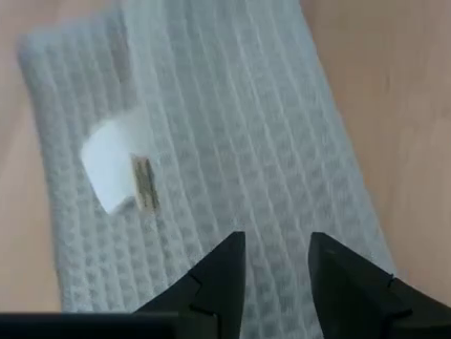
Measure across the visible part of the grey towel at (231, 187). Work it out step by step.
True size ≈ 14.0 cm
Edges: (53, 219), (357, 165)
Size in pixels = √((357 − 53)² + (219 − 165)²) = 309 px
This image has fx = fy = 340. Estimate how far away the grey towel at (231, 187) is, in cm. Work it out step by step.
Depth = focal length × true size / size in pixels = 340 × 14.0 / 309 = 15.4 cm
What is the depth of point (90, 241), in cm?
14.8
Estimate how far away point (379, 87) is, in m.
0.144
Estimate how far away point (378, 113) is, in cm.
14.2
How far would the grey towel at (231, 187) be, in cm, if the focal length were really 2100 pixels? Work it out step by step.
Depth = focal length × true size / size in pixels = 2100 × 14.0 / 309 = 95.1 cm
